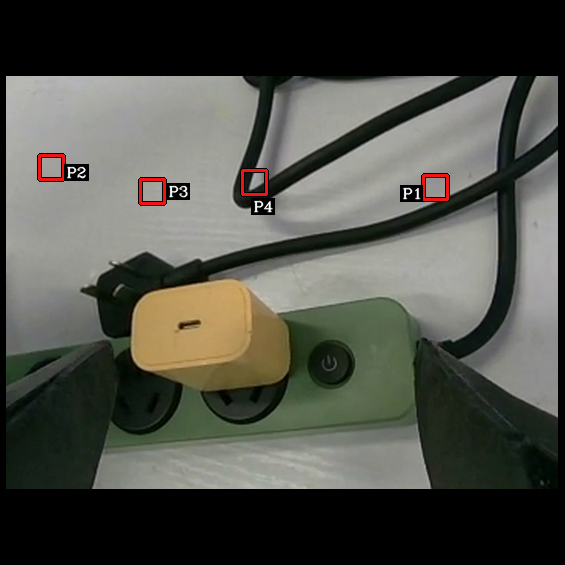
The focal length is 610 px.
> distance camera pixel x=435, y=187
25.8 centimetres
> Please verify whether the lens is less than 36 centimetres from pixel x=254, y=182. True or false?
True
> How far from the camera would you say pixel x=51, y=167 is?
33.5 centimetres
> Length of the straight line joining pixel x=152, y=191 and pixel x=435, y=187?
14.1 centimetres
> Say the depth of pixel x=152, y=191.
30.7 centimetres
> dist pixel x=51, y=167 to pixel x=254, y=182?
12.5 centimetres
